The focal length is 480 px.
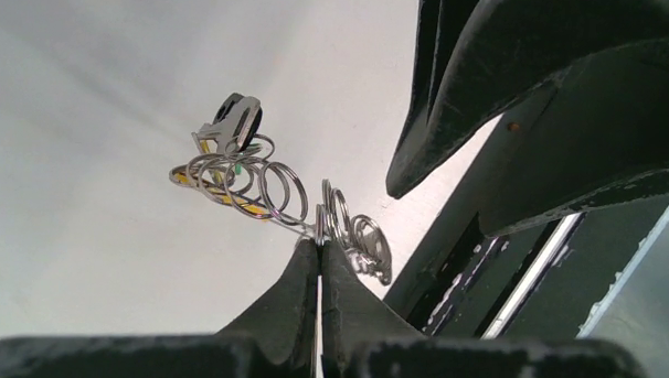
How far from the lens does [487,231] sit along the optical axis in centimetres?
16.5

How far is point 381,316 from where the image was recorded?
8.5cm

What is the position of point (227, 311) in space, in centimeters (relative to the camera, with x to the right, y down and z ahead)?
(-8.0, 9.1, 35.2)

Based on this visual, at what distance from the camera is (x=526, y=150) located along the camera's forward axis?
6.21 inches

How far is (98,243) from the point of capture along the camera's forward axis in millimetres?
331

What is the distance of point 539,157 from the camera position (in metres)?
0.15

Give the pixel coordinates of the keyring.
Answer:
(245, 177)

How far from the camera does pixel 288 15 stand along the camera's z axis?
32.1 cm

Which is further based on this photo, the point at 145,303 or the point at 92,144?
the point at 145,303

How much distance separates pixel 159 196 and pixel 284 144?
9.5 cm

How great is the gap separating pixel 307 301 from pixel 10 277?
32.6 centimetres

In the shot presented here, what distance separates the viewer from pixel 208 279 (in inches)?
13.62

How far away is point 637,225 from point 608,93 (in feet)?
1.00

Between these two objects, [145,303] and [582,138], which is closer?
[582,138]

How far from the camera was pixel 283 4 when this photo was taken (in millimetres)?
319

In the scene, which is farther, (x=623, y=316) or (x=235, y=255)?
(x=623, y=316)

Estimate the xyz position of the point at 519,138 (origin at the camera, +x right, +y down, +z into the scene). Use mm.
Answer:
(139, -38, 360)

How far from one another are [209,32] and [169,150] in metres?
0.08
